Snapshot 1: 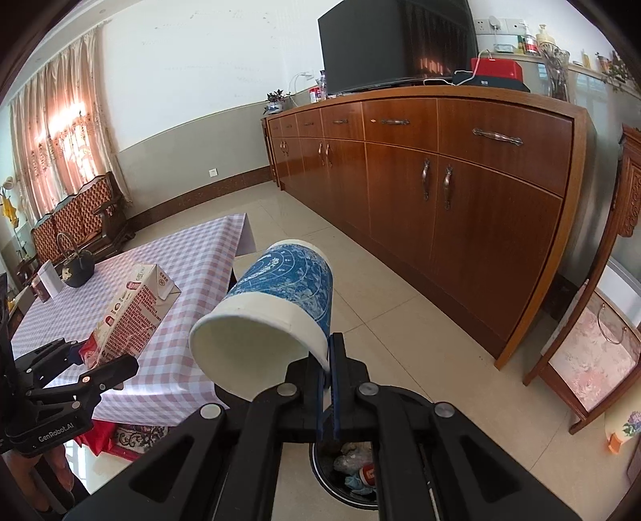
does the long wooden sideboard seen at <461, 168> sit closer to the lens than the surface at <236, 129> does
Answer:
Yes
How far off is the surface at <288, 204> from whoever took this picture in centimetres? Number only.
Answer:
196
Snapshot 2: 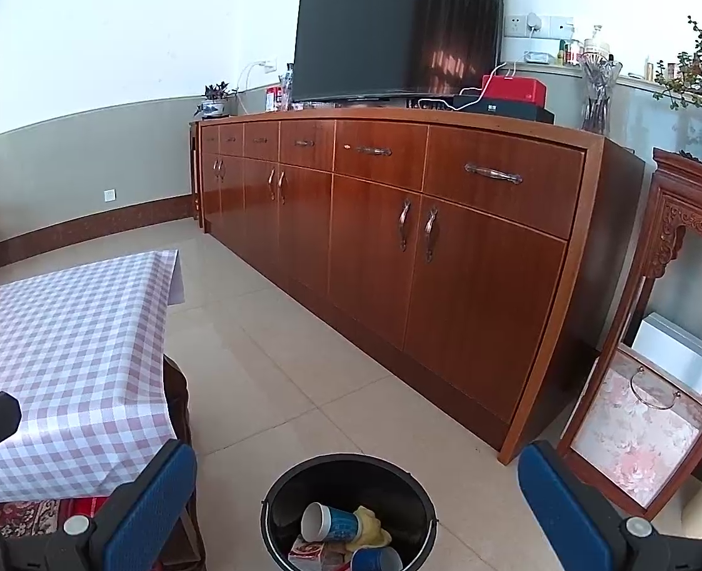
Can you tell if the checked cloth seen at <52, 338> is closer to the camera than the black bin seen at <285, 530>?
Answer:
Yes
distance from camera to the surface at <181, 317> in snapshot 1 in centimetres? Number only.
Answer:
33
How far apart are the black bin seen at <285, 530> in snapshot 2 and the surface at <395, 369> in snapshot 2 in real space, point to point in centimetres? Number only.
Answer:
69
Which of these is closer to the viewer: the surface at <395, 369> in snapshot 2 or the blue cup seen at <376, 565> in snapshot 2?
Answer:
blue cup seen at <376, 565> in snapshot 2
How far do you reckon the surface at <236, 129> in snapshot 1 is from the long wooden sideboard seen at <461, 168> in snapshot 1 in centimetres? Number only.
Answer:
254
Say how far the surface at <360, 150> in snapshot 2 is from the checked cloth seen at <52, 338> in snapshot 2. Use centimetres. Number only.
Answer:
90
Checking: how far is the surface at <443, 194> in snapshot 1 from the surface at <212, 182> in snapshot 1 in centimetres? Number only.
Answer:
258
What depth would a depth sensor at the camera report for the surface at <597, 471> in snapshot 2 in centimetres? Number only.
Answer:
68
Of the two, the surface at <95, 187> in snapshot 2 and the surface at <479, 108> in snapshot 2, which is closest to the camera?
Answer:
surface at <479, 108> in snapshot 2
